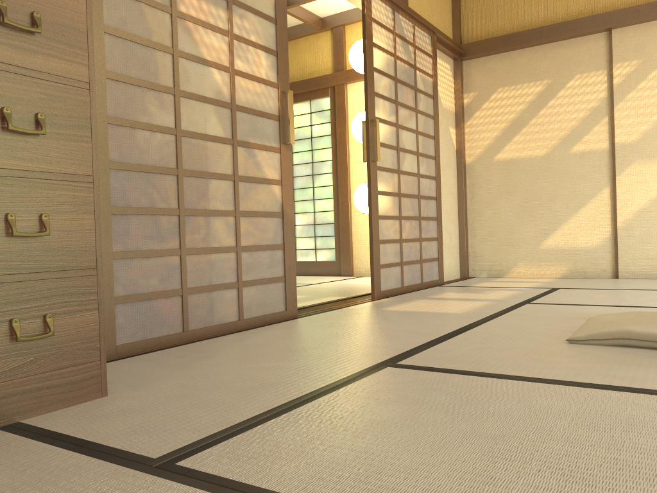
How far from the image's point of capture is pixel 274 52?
3.17 meters

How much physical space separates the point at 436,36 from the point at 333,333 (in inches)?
142

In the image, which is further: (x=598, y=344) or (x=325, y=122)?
(x=325, y=122)

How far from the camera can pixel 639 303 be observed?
3.32m

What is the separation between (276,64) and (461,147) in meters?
3.08

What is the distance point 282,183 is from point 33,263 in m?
1.82

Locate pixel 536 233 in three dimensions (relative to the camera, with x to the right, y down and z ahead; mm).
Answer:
(2016, -127, 5508)

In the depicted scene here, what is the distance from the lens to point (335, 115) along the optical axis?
6.62 meters

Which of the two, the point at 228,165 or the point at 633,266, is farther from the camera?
the point at 633,266

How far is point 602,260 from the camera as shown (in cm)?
520

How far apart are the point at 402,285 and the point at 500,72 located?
2.61 m

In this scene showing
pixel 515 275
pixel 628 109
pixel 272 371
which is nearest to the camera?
pixel 272 371

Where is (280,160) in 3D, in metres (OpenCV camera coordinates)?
(-0.27, -0.48, 3.20)

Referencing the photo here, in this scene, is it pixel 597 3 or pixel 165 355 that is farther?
pixel 597 3

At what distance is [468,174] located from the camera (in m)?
5.86

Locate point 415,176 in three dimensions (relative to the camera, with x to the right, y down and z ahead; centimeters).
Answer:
(72, -58, 471)

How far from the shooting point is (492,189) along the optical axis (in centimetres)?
573

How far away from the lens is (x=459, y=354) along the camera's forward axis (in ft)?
6.87

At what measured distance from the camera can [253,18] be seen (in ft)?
9.95

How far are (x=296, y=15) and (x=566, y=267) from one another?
387cm

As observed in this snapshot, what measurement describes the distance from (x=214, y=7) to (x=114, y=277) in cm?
142

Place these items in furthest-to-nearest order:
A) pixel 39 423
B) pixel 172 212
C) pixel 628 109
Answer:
pixel 628 109 → pixel 172 212 → pixel 39 423

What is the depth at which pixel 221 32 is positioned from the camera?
9.24 ft
